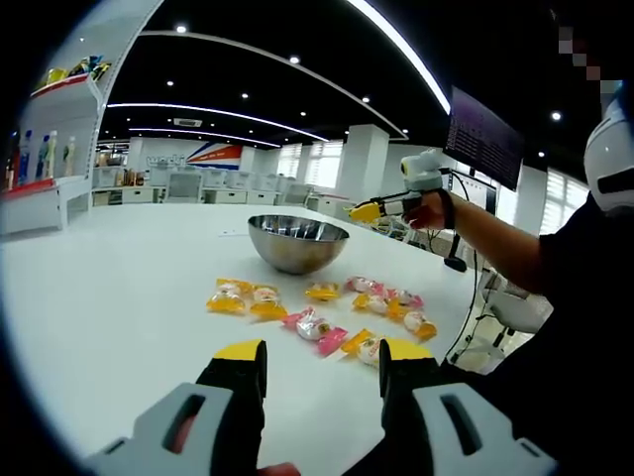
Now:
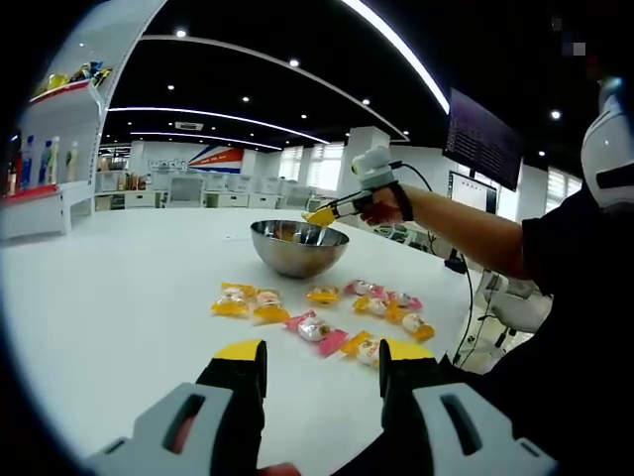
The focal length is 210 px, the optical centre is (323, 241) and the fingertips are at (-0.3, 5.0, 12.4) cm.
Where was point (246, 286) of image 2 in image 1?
[242, 282]
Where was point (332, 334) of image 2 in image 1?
[331, 333]
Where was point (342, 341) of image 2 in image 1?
[341, 340]
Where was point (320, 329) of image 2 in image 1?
[319, 327]
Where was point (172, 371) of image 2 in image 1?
[171, 369]
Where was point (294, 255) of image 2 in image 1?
[293, 251]
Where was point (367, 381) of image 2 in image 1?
[367, 380]
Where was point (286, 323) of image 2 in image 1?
[284, 321]
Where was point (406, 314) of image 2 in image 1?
[408, 312]
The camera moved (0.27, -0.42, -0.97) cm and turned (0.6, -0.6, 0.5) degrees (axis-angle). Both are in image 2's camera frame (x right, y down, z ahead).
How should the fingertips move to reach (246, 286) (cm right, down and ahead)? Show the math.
Same point in image 1: (242, 282)
Lens distortion: small
With the camera's turn undone = (242, 282) rotated by (-0.6, 0.6, -0.5) degrees = (245, 285)
Disparity in x = 245 − 246 = -1 px, too small to triangulate
Depth by eye ≈ 31.1 cm
Right of the camera ≈ -12.3 cm
Down from the camera ≈ 7.1 cm
Offset = (right, down, depth) − fingertips = (-12.3, 7.1, 31.1) − (-0.3, 5.0, 12.4) = (-12.0, 2.1, 18.7) cm
Would closing now pinch that exact spot? no
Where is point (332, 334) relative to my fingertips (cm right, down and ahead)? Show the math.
Same point in image 1: (331, 333)
Lens distortion: small
With the camera's turn undone = (331, 333) rotated by (-0.6, 0.6, -0.5) degrees = (334, 336)
Disparity in x = 334 − 332 = 2 px, too small to triangulate
Depth by eye ≈ 24.1 cm
Right of the camera ≈ 1.1 cm
Down from the camera ≈ 11.5 cm
Offset = (right, down, depth) − fingertips = (1.1, 11.5, 24.1) − (-0.3, 5.0, 12.4) = (1.4, 6.5, 11.7) cm
Would closing now pinch that exact spot? no
